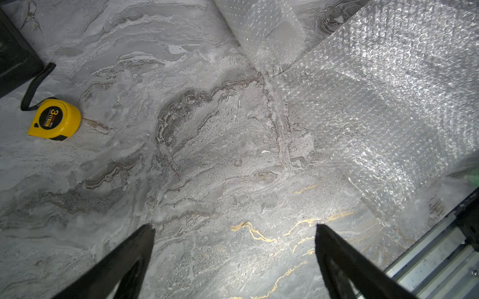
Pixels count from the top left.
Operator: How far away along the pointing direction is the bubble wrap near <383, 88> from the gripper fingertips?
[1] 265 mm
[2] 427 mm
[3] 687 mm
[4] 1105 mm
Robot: 1
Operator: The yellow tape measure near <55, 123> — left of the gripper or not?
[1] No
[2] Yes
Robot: 2
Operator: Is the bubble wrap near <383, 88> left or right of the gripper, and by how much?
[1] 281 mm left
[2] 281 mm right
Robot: 2
